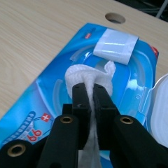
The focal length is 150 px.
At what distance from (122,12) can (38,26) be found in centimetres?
21.7

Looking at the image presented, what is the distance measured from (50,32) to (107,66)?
186 millimetres

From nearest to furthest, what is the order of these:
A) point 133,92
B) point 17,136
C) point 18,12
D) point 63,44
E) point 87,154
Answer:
point 87,154 → point 17,136 → point 133,92 → point 63,44 → point 18,12

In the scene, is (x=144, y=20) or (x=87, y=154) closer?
(x=87, y=154)

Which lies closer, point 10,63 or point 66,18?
point 10,63

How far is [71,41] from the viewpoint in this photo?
187 mm

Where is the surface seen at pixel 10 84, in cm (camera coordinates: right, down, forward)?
(-10.4, 0.0, 20.8)

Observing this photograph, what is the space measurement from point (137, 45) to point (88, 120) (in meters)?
0.120

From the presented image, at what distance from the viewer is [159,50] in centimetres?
30.7

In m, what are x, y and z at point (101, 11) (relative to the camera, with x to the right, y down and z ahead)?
(0.041, -0.177, 0.375)

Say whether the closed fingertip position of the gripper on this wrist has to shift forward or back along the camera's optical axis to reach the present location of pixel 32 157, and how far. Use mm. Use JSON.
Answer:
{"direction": "back", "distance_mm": 58}

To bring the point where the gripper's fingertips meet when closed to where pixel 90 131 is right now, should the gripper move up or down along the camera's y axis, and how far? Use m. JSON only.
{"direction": "down", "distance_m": 0.017}

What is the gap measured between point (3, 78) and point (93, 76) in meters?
0.156

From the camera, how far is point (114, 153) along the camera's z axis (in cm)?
7.1

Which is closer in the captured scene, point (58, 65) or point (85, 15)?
point (58, 65)

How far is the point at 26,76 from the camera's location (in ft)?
0.726

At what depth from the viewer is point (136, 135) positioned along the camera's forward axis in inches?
2.41

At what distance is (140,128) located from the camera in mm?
66

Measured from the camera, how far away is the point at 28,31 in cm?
28.8

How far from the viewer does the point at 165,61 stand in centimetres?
28.9

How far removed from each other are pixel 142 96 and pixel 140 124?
82mm

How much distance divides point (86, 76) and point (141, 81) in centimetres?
6.4

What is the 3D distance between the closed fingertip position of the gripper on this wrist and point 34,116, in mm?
49

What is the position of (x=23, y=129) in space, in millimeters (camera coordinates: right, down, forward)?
(-49, 37, 119)

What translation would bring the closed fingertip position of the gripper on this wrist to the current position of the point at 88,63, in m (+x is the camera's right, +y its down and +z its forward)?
(0.005, -0.030, 0.048)

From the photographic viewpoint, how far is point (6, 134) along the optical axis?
0.115 metres

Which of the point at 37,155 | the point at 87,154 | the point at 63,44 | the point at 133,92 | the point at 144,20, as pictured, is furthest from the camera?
the point at 144,20
